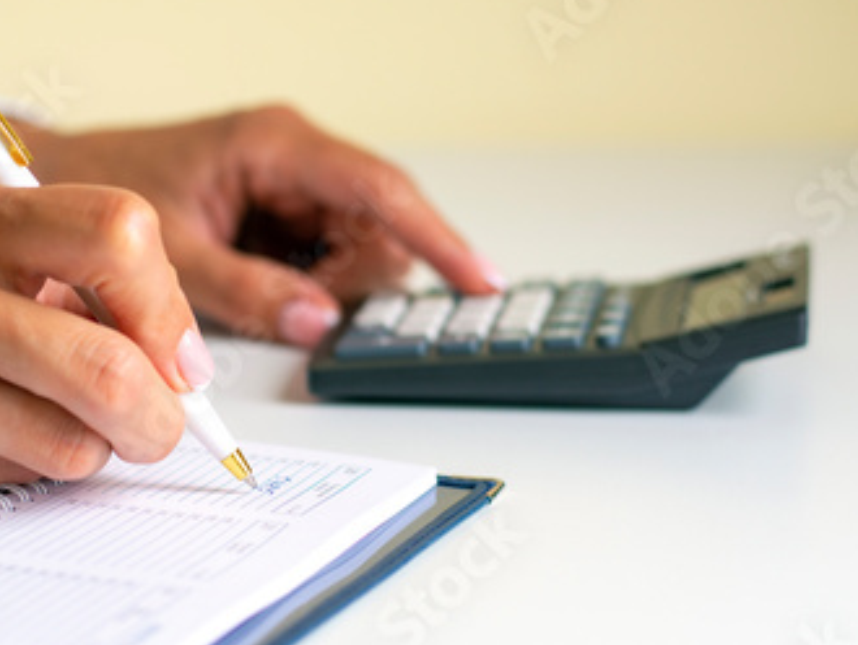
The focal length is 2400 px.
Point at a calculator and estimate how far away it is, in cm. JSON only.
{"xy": [570, 339], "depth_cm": 63.1}
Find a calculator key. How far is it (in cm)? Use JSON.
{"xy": [380, 347], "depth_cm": 65.1}
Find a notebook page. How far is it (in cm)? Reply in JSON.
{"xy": [120, 568], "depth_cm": 48.7}
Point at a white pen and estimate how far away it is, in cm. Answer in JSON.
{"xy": [14, 172], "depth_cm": 52.7}
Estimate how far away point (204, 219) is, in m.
0.759
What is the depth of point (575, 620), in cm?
48.4
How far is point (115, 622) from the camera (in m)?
0.460
